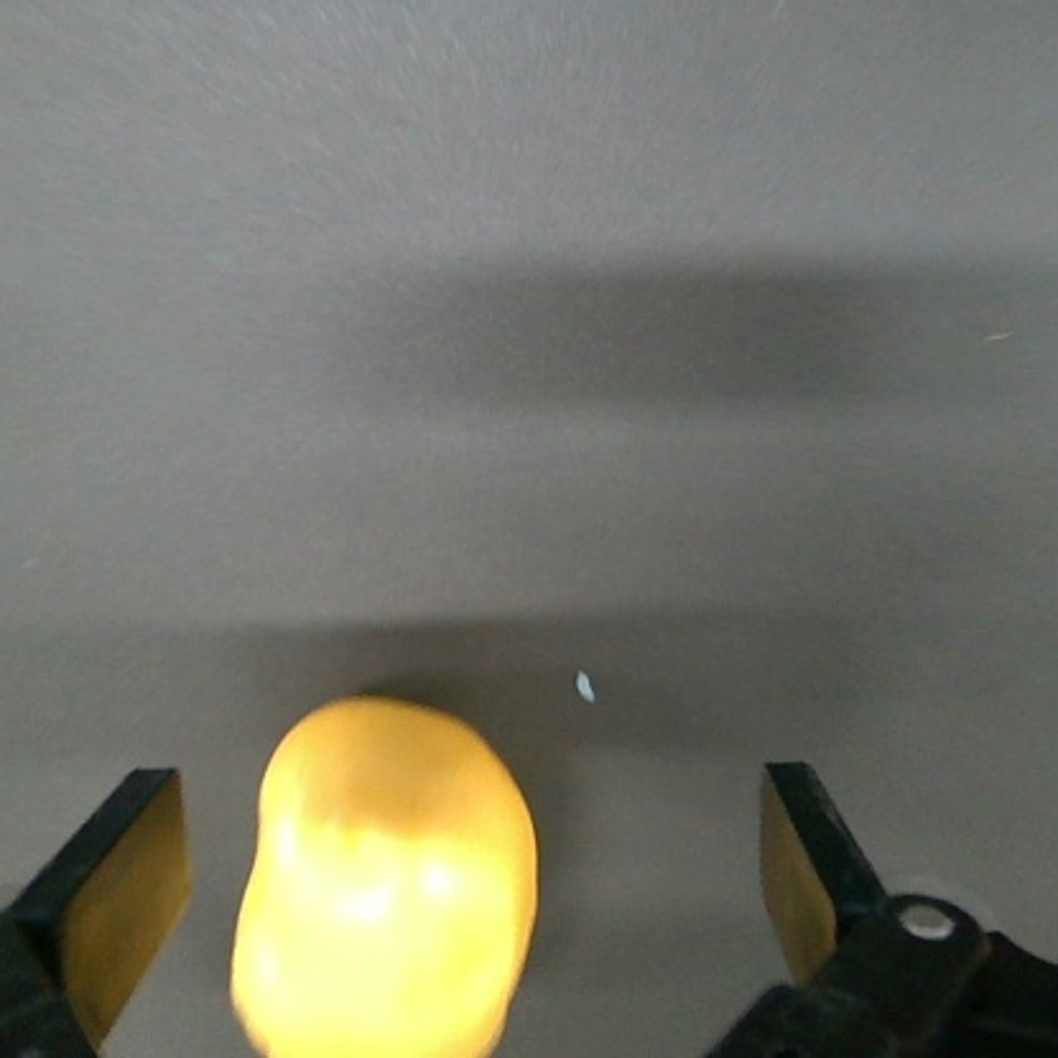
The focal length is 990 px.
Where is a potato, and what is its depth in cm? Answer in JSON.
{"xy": [386, 888], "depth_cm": 18.4}
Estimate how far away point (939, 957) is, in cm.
9.9
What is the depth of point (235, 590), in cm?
22.6
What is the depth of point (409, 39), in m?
0.19
